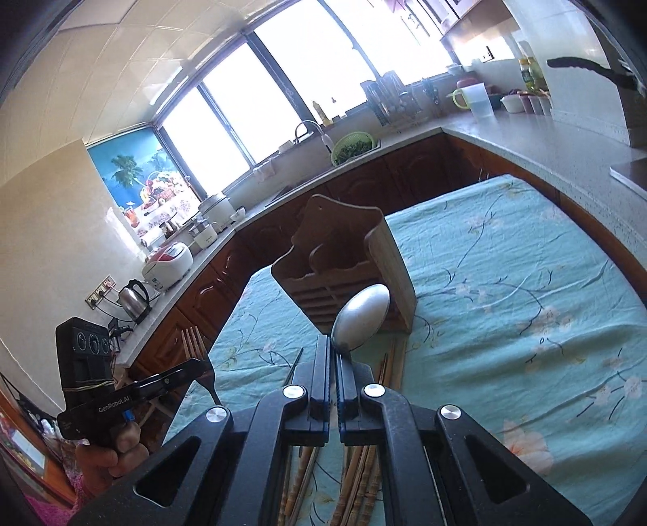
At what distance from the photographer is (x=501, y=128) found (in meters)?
0.527

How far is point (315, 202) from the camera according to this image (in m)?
0.282

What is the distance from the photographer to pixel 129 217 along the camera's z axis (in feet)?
4.428

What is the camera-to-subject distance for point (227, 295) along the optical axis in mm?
1306

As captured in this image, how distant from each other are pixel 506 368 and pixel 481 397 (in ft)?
0.120

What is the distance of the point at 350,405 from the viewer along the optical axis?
0.074m

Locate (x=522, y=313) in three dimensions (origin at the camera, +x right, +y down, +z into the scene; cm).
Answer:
(20.4, 3.9, 20.2)

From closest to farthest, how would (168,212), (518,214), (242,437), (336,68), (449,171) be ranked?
1. (242,437)
2. (518,214)
3. (449,171)
4. (336,68)
5. (168,212)

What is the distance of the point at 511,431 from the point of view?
13.0 centimetres

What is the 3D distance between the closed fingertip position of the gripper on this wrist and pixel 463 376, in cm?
15.5

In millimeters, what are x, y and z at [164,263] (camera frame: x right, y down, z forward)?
(-846, -70, 1078)

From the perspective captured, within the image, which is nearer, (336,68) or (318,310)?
(318,310)

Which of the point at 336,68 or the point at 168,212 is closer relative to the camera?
the point at 336,68

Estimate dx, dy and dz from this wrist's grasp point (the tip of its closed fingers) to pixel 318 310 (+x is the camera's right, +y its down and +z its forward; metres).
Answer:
(-0.014, 0.007, 0.186)

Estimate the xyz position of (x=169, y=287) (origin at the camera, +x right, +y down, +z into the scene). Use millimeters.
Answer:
(-899, 62, 1199)

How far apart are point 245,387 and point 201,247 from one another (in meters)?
1.438

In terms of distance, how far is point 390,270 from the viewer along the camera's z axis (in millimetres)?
251

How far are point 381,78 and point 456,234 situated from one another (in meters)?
1.376

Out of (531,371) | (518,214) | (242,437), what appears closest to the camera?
(242,437)

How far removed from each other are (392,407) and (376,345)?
0.228 m

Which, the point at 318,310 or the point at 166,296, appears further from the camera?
the point at 166,296

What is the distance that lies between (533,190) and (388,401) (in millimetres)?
488

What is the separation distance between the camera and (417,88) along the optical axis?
110.4 centimetres

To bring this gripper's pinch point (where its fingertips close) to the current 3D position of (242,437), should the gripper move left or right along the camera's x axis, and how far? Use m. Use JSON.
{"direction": "left", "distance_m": 0.027}

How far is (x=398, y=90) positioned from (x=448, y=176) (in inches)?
25.73

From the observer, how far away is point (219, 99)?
1.518m

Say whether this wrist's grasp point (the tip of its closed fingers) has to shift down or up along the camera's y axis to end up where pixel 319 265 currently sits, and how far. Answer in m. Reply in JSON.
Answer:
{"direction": "up", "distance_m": 0.048}
